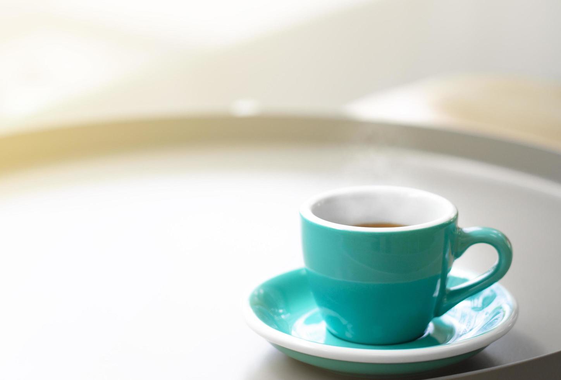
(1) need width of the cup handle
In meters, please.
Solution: 0.023 m
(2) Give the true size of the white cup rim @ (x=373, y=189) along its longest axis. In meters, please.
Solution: 0.068 m
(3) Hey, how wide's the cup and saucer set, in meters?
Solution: 0.109 m
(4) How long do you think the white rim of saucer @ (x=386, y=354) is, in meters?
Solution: 0.098 m
